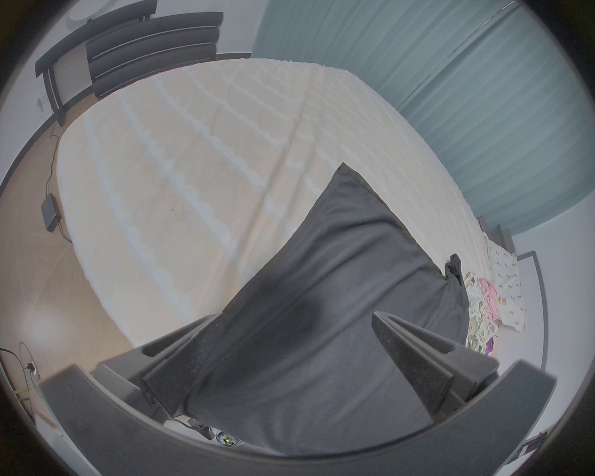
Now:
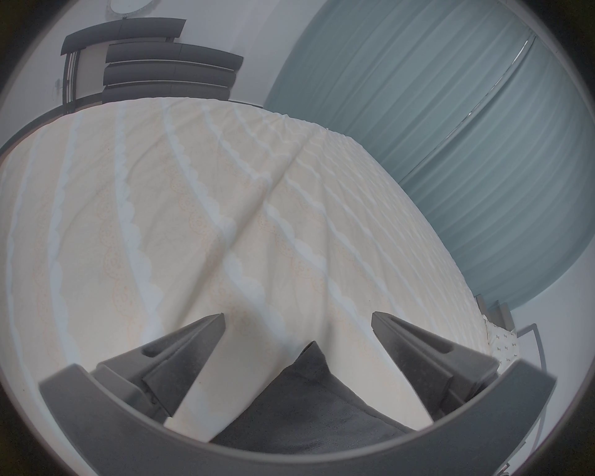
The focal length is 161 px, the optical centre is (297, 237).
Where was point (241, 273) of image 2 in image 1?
[305, 136]
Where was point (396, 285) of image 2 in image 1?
[385, 160]
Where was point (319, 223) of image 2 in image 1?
[333, 123]
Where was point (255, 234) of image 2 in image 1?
[305, 124]
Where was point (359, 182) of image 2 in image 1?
[355, 104]
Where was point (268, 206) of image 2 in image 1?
[306, 114]
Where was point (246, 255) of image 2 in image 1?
[305, 131]
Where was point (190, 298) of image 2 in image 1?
[290, 141]
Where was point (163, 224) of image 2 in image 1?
[265, 120]
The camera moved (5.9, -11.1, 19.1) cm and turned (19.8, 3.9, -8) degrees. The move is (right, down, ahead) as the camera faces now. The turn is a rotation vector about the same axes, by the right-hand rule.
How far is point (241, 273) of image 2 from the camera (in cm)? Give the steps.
Same point in image 1: (305, 136)
Lens distortion: too large to triangulate
Depth ≈ 12.2 cm
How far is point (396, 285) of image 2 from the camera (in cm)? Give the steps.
Same point in image 1: (385, 160)
Lens distortion: too large to triangulate
Depth ≈ 23.2 cm
